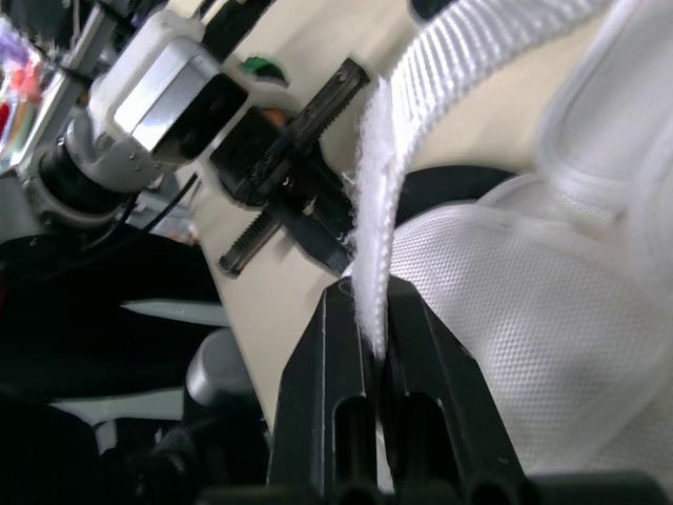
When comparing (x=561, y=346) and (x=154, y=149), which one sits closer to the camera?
(x=561, y=346)

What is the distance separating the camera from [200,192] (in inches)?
13.48

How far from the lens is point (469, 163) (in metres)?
0.198

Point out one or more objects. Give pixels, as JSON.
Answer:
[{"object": "white strap", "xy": [371, 264]}]

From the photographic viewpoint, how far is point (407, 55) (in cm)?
7.4

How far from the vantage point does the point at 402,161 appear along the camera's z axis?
67 mm

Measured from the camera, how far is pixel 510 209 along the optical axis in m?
0.145

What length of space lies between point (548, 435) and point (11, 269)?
323 millimetres

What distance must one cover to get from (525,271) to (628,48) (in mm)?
96

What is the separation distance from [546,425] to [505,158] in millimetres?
123

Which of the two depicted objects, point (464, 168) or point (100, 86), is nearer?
point (100, 86)

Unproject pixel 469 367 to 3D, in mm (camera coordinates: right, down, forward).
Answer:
(21, 18, 66)

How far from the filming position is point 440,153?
0.210 meters

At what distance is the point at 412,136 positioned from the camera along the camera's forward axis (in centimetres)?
6.6

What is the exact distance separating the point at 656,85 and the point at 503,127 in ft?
0.204

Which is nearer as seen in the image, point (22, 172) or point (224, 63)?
point (224, 63)

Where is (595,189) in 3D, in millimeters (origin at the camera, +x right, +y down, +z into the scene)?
(84, -22, 134)

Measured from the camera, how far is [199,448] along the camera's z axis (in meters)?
0.359
